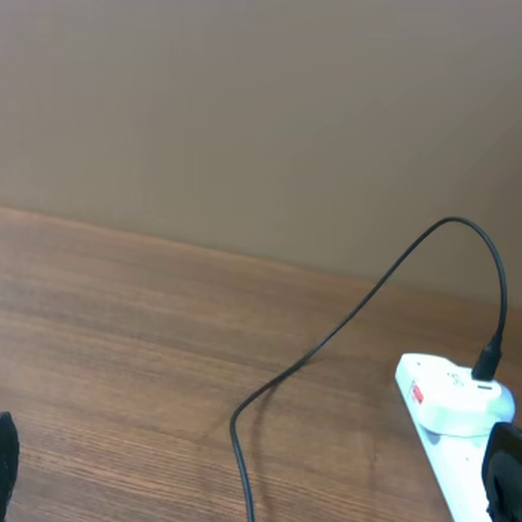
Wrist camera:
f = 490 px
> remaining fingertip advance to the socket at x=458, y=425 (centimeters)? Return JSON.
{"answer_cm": 18.7}
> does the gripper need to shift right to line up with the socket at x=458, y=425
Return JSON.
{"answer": true}
